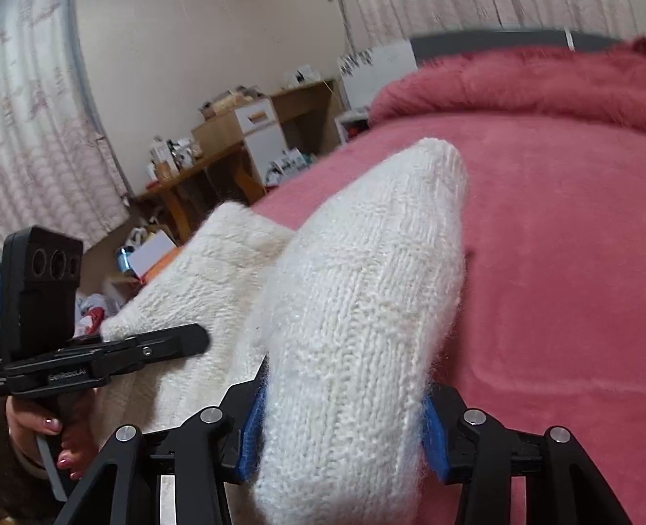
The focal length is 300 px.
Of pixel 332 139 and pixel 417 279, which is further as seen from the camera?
pixel 332 139

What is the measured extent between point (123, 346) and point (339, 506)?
0.452 feet

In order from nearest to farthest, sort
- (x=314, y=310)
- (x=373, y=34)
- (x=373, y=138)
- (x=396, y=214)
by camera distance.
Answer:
(x=314, y=310) < (x=396, y=214) < (x=373, y=138) < (x=373, y=34)

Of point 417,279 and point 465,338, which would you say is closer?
point 417,279

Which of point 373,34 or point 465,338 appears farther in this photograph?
point 373,34

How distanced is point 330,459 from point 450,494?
0.106m

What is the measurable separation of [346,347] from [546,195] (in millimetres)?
392

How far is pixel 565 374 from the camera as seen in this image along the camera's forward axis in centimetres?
14.0

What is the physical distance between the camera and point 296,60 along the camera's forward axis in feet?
6.465

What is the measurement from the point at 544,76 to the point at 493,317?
42.87 inches

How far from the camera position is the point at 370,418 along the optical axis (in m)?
0.078

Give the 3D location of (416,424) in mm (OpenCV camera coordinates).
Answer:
(29, 50, 81)

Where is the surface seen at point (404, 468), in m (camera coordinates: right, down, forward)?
(0.024, 0.062, 0.074)

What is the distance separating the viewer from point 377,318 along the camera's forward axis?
9.4cm

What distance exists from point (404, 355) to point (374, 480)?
4.1cm

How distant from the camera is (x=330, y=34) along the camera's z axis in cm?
172.1

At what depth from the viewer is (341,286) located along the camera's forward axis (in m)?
0.102

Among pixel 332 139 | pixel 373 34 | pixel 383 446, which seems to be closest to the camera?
pixel 383 446

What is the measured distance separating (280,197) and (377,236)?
0.530 metres

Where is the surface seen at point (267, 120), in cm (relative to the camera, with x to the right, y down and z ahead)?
(-32.7, -81.6, 157.0)

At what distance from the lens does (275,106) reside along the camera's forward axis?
5.590 feet

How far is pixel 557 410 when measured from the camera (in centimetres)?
12.5

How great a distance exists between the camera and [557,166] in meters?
0.381
